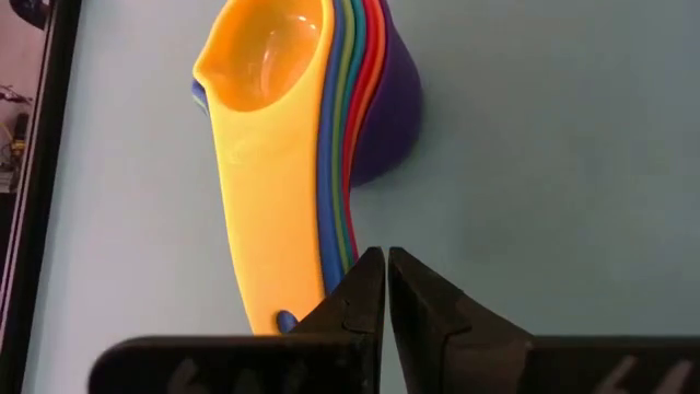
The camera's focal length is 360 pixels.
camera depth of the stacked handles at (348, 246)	11 cm
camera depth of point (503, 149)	14 cm
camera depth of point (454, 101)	16 cm
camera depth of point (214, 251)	21 cm
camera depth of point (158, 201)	25 cm
